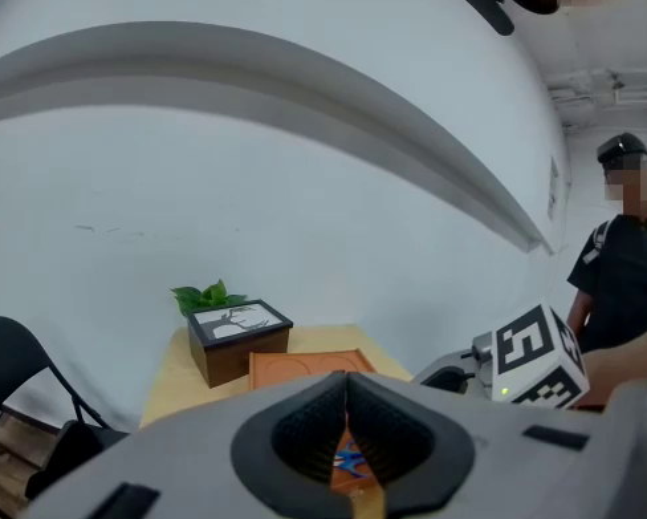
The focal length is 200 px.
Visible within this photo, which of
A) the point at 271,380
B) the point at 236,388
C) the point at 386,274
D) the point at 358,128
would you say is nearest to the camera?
the point at 271,380

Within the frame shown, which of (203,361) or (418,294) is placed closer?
(203,361)

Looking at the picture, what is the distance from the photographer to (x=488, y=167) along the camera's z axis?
2.123 feet

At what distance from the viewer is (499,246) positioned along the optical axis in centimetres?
105.4

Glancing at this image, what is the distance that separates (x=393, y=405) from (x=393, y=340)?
0.901 meters

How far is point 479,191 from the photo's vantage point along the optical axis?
2.848ft

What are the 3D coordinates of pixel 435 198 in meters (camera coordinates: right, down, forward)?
(0.472, -0.270, 0.763)

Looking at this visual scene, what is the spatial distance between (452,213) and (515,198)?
1.437ft

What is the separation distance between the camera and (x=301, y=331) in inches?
25.30

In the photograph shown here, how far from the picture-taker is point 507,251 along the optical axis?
111.7cm

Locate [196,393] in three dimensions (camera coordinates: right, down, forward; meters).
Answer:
(-0.261, 0.260, 0.322)

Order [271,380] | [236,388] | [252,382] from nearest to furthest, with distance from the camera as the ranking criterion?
[252,382]
[271,380]
[236,388]

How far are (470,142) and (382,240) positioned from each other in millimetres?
517

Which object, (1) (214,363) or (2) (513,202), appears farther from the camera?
(2) (513,202)

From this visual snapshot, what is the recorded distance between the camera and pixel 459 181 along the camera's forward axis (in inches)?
31.33

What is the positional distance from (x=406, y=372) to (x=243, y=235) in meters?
0.610

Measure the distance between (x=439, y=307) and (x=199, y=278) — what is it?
1060mm

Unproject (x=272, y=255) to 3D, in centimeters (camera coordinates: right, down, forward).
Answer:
(-15.3, -1.3, 59.6)

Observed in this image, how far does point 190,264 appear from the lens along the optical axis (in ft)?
1.710

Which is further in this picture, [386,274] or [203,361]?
[386,274]

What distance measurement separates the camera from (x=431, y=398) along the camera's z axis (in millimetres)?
64

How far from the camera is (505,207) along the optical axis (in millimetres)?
932

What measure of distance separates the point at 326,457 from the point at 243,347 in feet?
1.184
